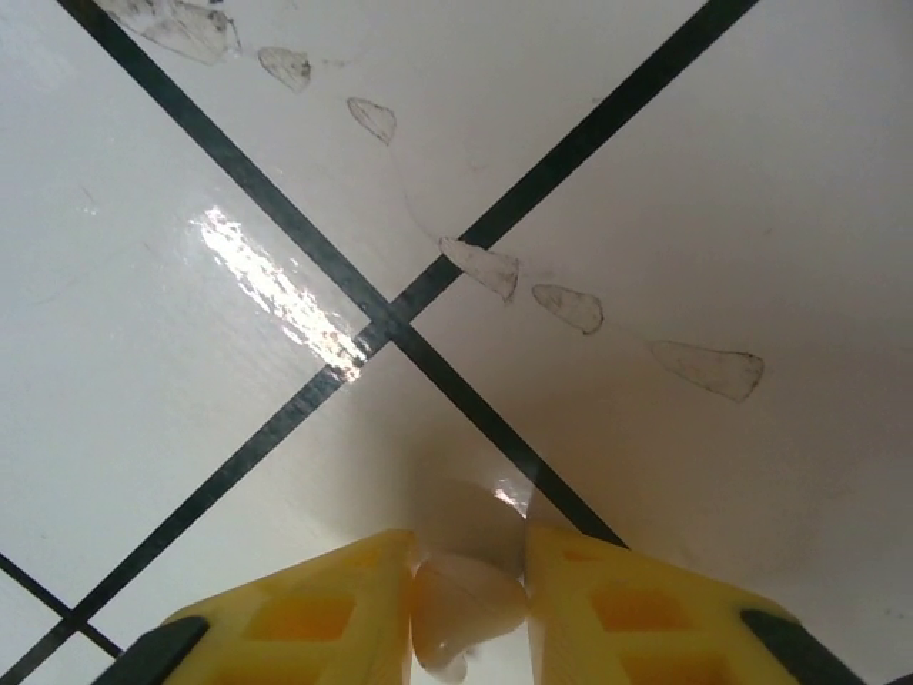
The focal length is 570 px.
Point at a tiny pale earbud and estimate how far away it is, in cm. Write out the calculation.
Position in the image: (467, 602)
Opposite edges: (418, 570), (486, 640)
Apparent span = sqrt((486 - 418)^2 + (640 - 570)^2) = 98 px
Physical span: about 1.5 cm
Depth = focal length * physical span / apparent span = 570 * 1.5 / 98 = 8.7 cm
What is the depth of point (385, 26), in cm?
6.9
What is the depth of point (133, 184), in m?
0.08
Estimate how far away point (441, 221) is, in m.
0.08
